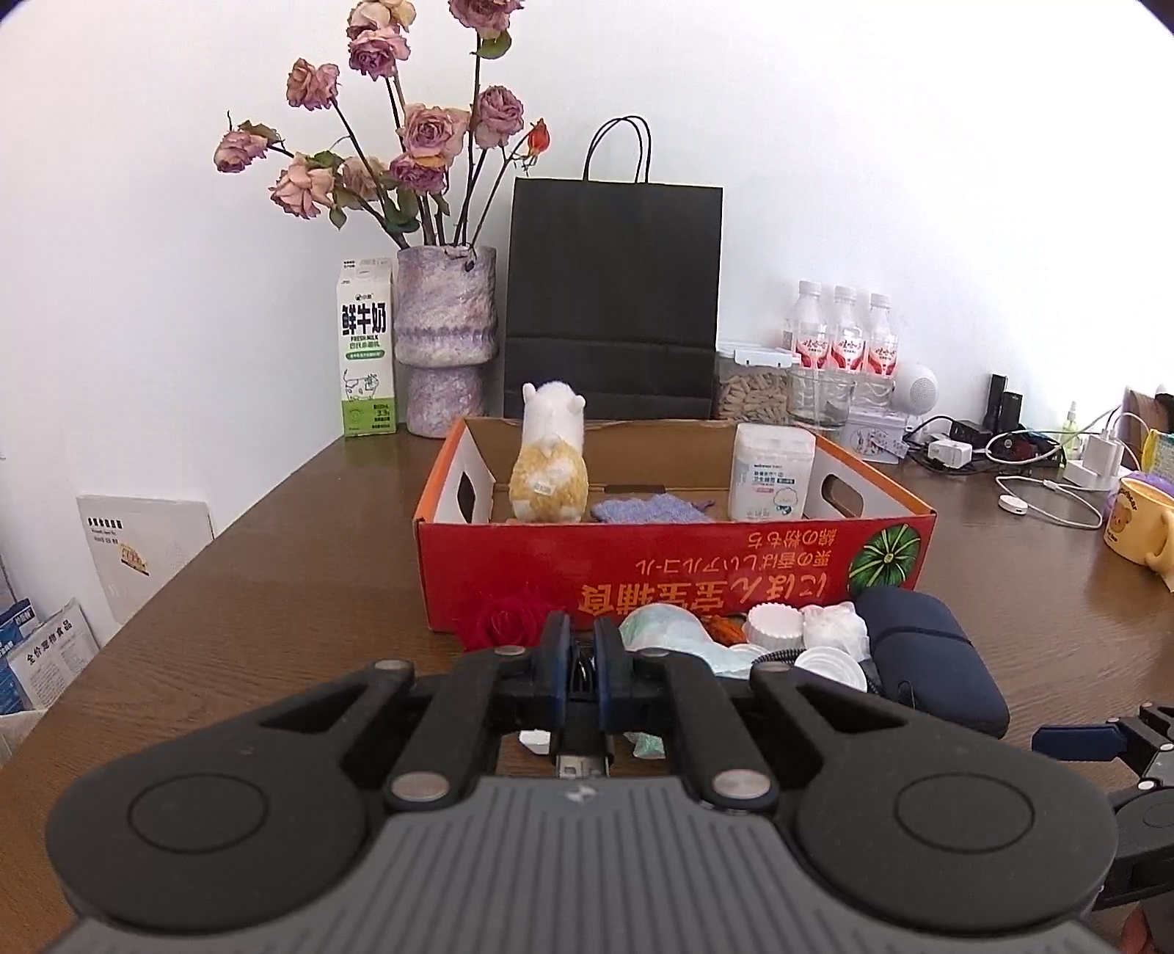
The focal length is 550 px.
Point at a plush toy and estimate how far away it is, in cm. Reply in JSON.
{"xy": [551, 468], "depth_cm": 36.3}
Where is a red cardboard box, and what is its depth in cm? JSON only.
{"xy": [660, 581], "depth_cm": 29.9}
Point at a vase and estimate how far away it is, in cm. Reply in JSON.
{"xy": [445, 343], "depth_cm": 61.8}
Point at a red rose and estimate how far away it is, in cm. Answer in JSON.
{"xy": [507, 621], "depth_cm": 26.6}
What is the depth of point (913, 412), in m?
0.72
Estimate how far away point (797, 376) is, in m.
0.63
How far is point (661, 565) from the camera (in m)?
0.29
